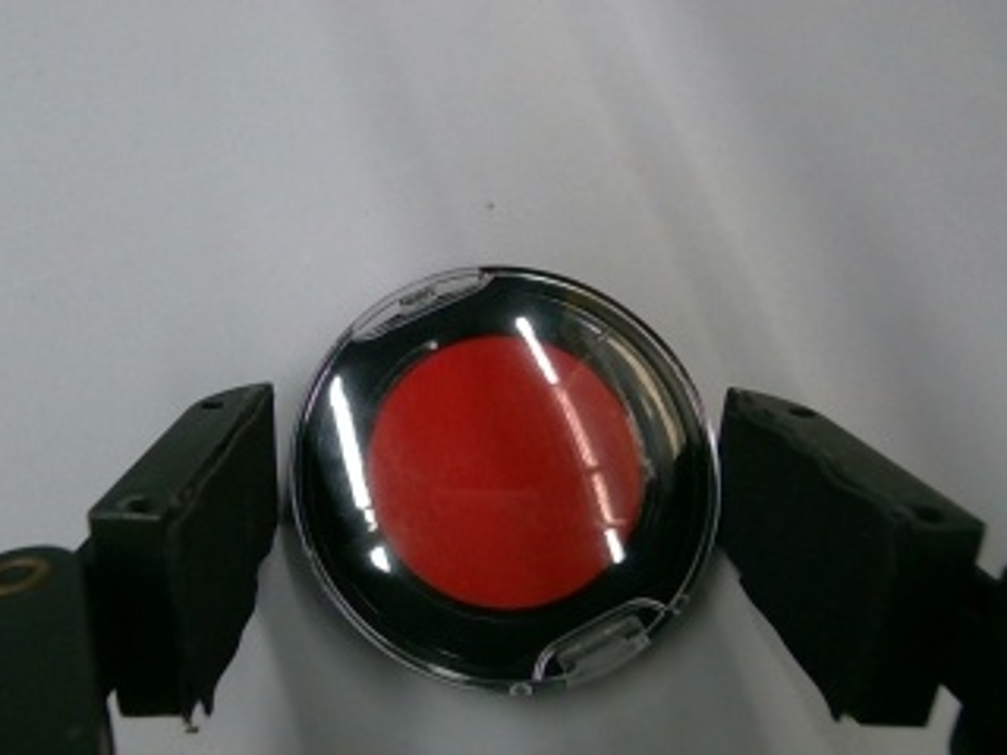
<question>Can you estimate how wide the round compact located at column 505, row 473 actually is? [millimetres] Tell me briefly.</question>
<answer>Something like 57 mm.</answer>
